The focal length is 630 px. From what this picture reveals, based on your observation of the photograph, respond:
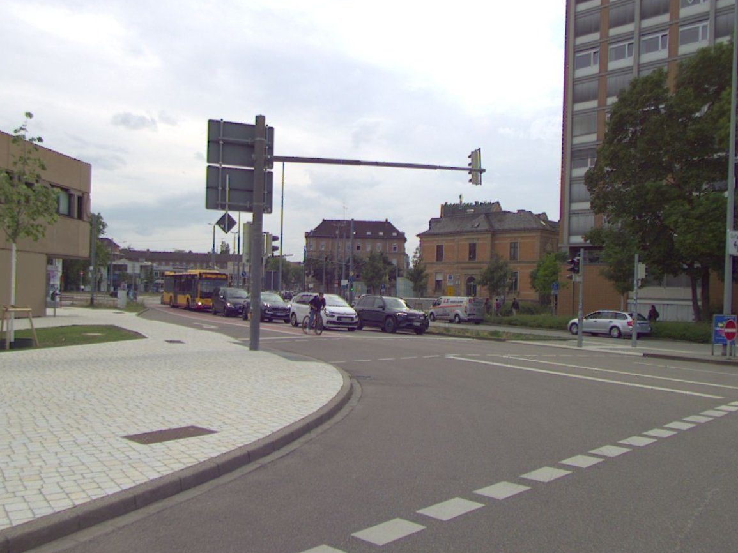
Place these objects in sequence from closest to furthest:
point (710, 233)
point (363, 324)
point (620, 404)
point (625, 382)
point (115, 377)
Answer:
point (620, 404)
point (115, 377)
point (625, 382)
point (363, 324)
point (710, 233)

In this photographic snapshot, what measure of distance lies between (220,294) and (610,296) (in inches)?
1424

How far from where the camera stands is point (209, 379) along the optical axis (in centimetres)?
1034

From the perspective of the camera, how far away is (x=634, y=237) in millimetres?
38762

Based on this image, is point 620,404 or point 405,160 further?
point 405,160

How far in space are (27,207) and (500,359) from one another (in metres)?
12.4

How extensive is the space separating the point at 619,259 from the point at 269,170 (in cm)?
2667

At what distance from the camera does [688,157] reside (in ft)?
131

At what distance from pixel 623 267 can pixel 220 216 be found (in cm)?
2840

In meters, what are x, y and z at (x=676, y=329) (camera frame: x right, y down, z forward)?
(15.96, 2.71, 35.48)

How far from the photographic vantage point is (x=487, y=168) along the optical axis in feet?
70.3

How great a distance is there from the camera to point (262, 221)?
55.8 ft

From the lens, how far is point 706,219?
124 feet

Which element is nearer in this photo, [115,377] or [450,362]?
[115,377]

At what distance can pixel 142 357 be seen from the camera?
13.2 m

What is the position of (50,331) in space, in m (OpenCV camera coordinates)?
(-10.77, 1.77, 20.32)

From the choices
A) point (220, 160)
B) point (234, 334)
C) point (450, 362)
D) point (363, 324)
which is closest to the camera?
point (450, 362)

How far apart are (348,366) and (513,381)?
3500 mm

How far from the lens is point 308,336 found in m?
21.8

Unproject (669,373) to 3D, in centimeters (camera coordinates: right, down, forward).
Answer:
(613, 195, 1390)

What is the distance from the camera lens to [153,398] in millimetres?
8363

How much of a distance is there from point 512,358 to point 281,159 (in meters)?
7.91

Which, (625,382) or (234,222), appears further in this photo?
(234,222)
